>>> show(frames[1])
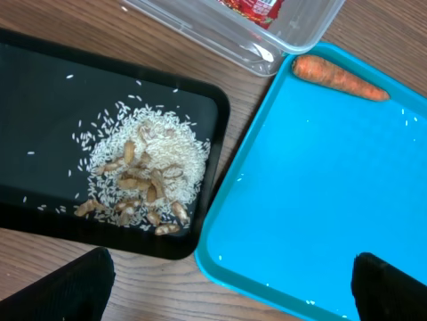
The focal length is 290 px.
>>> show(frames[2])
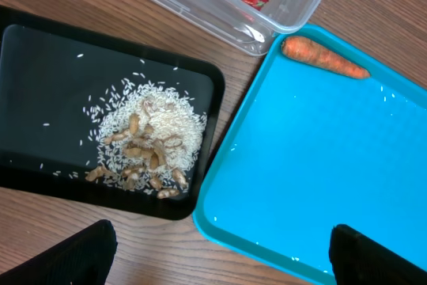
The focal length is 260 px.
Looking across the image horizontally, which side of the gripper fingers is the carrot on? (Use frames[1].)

right

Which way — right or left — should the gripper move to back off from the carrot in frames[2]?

left

